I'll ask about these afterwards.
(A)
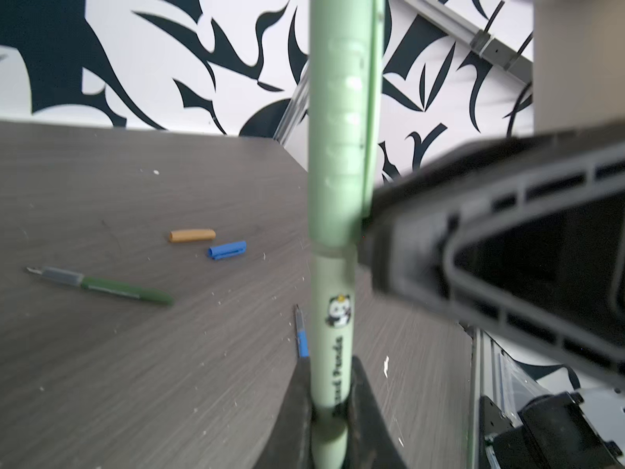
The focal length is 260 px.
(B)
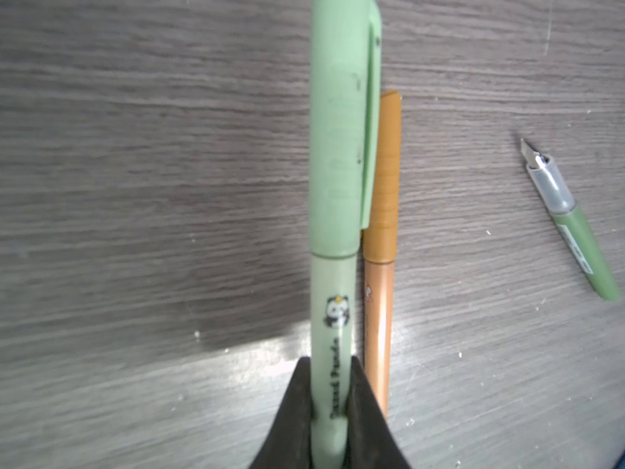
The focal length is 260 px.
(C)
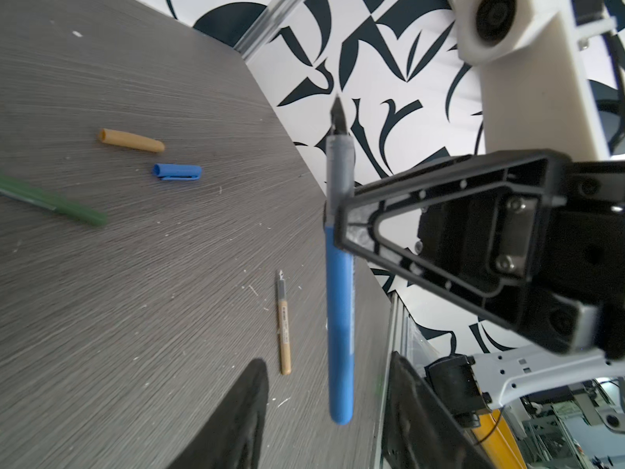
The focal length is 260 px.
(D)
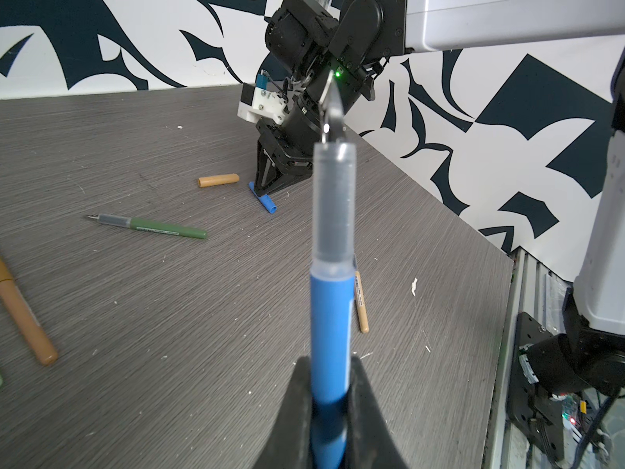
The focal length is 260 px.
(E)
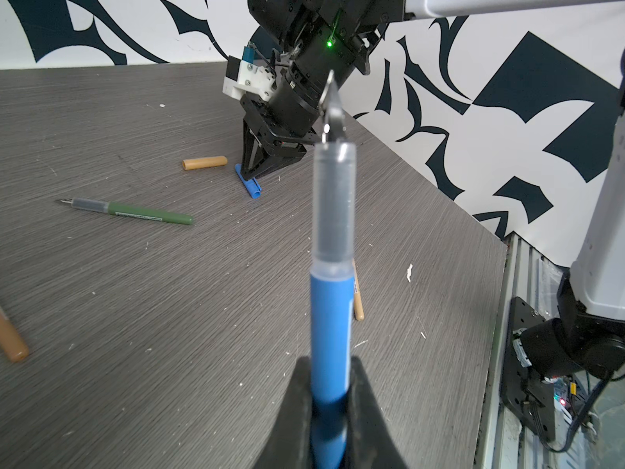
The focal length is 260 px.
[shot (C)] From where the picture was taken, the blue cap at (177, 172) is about 30.5 cm away.
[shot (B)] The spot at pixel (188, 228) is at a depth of 9.2 cm.
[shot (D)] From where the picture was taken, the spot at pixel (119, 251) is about 29.4 cm away.
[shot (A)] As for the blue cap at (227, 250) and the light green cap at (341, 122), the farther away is the blue cap.
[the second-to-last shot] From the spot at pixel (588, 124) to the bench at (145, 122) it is 77.3 cm.
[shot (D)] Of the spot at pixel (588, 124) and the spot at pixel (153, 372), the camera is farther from the spot at pixel (588, 124).
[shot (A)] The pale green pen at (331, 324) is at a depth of 6.3 cm.
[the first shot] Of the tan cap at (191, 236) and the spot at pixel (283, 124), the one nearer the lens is the tan cap at (191, 236).
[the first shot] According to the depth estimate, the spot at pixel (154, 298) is 29.1 cm from the camera.
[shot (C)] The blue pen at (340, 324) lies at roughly 10.8 cm from the camera.
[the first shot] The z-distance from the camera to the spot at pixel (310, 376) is 7.1 cm.
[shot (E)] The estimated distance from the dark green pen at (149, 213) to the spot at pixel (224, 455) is 23.0 cm.
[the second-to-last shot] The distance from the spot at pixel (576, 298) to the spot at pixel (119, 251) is 54.2 cm.
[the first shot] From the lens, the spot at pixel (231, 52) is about 53.7 cm away.
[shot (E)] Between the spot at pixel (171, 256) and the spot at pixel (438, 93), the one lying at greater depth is the spot at pixel (438, 93).
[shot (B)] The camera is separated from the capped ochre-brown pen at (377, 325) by 10.9 cm.
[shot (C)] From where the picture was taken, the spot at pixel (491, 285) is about 10.0 cm away.
